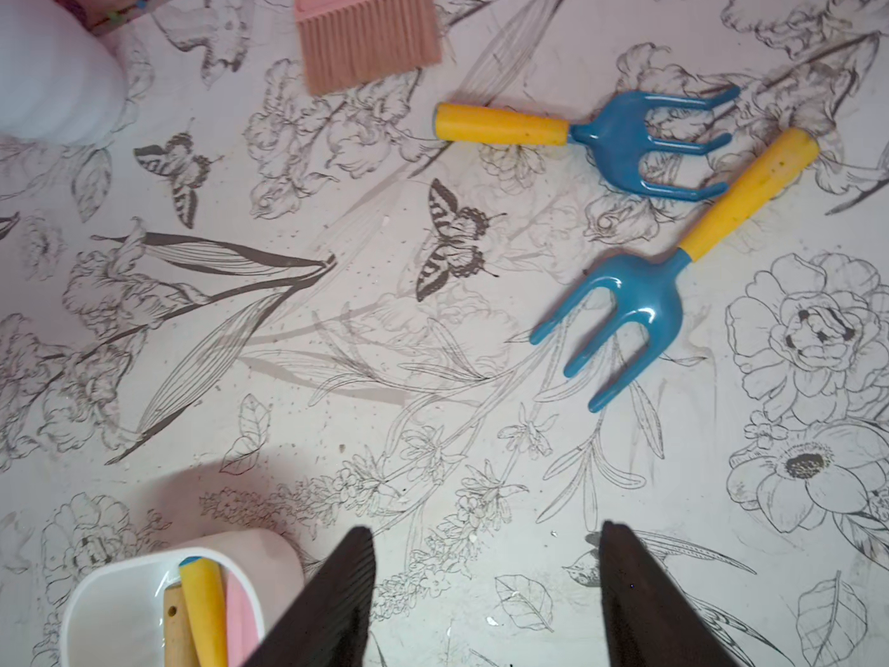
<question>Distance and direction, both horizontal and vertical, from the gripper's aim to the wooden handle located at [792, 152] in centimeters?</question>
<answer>Roughly 19.4 cm right and 4.8 cm up.</answer>
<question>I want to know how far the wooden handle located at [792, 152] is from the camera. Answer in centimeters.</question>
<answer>Close to 27.5 cm.</answer>
